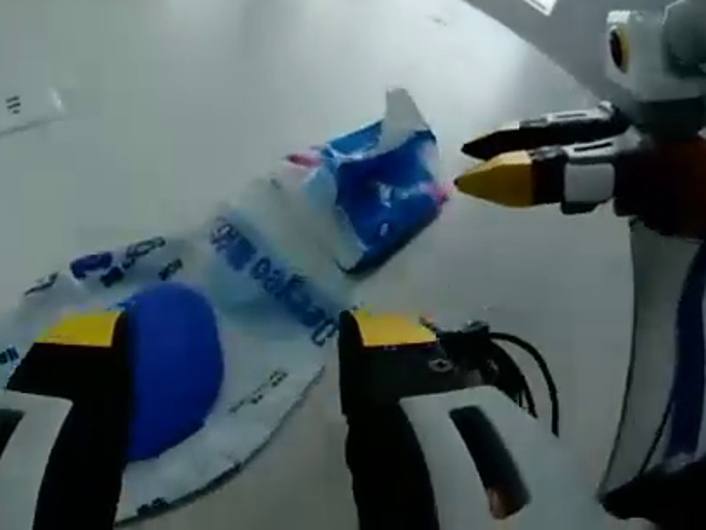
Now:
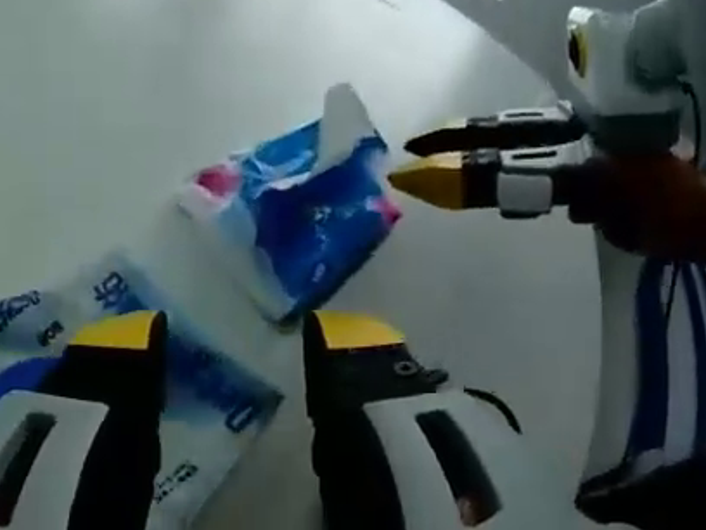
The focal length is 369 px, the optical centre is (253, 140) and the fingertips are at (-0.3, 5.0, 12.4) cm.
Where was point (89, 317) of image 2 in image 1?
[203, 258]
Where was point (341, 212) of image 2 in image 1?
[399, 192]
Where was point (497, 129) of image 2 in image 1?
[547, 128]
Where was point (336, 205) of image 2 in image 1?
[395, 185]
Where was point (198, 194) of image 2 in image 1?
[290, 167]
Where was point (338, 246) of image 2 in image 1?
[399, 214]
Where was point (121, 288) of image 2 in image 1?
[233, 234]
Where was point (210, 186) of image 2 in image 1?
[299, 161]
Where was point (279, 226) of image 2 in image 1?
[354, 191]
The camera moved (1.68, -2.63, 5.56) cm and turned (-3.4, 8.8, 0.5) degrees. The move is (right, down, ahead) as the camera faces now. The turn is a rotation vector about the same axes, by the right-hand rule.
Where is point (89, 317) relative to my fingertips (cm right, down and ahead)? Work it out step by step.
Match in image 1: (203, 258)
Lens distortion: too large to triangulate
Estimated depth ≈ 14.3 cm
Right of the camera ≈ -7.5 cm
Down from the camera ≈ 8.1 cm
From the fingertips = (right, down, depth) - fingertips = (-7.5, 8.1, 14.3) - (-0.3, 5.0, 12.4) = (-7.2, 3.1, 1.9) cm
Between the fingers? no
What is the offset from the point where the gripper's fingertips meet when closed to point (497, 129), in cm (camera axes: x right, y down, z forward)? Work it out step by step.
Match in image 1: (547, 128)
Lens distortion: too large to triangulate
Estimated depth ≈ 19.9 cm
Right of the camera ≈ 15.7 cm
Down from the camera ≈ -0.8 cm
From the fingertips = (right, down, depth) - fingertips = (15.7, -0.8, 19.9) - (-0.3, 5.0, 12.4) = (16.0, -5.8, 7.5) cm
Between the fingers? no
